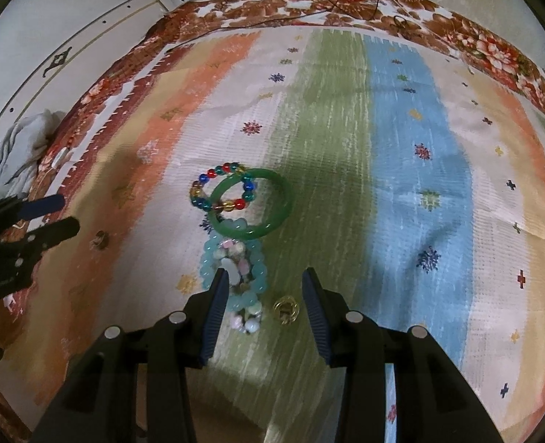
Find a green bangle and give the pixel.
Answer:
[285, 203]

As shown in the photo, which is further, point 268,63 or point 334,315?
point 268,63

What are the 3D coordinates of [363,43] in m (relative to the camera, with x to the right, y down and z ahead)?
(0.180, -0.344, 0.308)

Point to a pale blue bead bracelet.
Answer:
(257, 276)

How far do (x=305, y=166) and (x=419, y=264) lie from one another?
0.135 m

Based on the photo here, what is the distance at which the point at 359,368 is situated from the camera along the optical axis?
5.3 cm

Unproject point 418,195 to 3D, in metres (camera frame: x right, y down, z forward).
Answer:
(0.134, -0.023, 0.173)

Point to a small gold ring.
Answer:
[285, 309]

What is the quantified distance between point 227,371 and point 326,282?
10.3 centimetres

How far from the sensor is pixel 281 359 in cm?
14.2

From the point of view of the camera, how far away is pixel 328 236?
0.576 ft

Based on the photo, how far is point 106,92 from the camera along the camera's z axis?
0.405 meters

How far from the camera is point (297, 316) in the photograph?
15.4 cm

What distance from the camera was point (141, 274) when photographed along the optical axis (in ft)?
0.599

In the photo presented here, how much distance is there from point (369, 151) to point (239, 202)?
13.6 cm

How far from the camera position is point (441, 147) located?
190mm

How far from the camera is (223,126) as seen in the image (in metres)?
0.247

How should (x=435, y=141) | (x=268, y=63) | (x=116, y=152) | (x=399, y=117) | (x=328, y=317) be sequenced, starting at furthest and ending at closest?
(x=268, y=63) > (x=116, y=152) > (x=399, y=117) > (x=435, y=141) > (x=328, y=317)

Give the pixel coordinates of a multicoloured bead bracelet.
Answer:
(208, 177)

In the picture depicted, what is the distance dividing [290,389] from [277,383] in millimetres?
11

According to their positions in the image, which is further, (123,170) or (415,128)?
(123,170)
